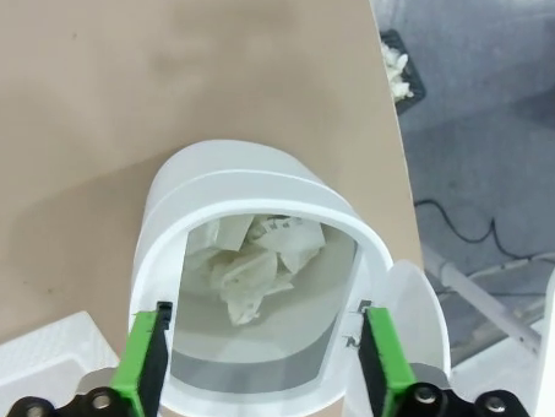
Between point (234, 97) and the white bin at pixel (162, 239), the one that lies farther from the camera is point (234, 97).
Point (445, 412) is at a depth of 9.1 cm.
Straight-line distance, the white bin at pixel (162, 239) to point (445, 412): 13.1 cm.
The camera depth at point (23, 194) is 28.9 cm.
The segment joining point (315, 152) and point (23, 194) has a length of 21.8 cm.
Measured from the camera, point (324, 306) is 27.5 cm away.
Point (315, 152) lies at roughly 32.8 cm from the camera.
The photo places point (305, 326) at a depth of 29.0 cm.
